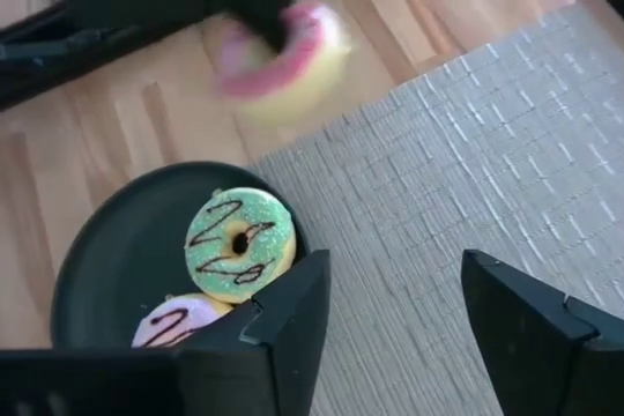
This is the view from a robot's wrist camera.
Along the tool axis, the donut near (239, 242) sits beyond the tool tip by 16 cm.
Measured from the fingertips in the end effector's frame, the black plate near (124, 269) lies 20 cm to the left, 9 cm down and 16 cm forward.
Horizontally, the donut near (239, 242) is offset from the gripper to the left.
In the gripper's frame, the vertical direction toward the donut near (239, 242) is down.
